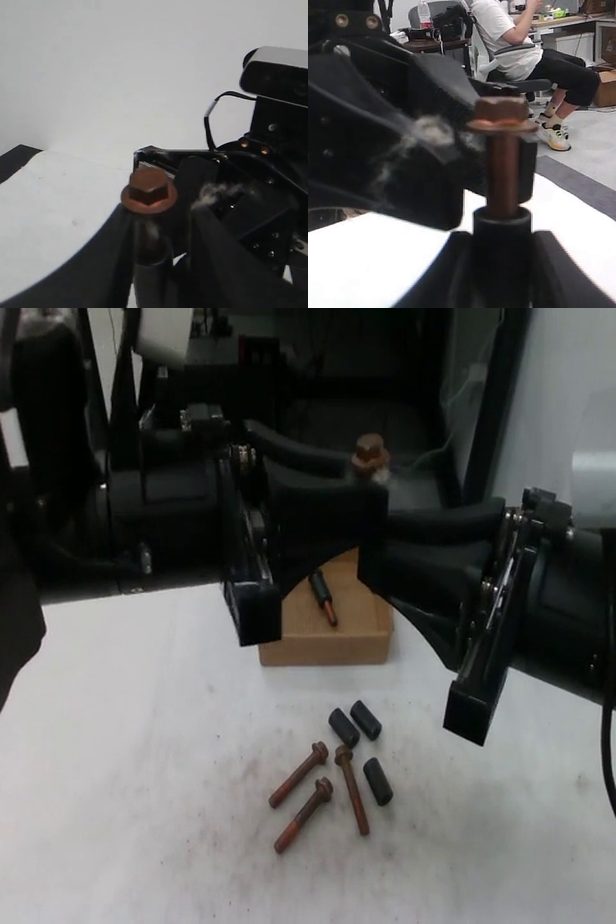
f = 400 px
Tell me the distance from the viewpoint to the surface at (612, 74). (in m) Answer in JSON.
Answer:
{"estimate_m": 3.210}
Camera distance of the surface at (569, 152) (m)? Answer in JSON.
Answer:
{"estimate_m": 2.578}
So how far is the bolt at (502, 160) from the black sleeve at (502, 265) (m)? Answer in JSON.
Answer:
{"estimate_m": 0.028}
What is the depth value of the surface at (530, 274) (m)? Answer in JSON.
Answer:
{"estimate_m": 0.109}
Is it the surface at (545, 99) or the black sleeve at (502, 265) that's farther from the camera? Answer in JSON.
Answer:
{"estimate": "surface at (545, 99)"}
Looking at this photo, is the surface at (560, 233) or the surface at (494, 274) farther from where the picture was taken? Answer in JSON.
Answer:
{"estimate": "surface at (560, 233)"}
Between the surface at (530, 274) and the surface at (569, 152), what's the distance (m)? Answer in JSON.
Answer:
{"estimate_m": 2.564}
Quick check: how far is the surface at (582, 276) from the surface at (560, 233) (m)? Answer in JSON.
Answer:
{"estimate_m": 0.557}
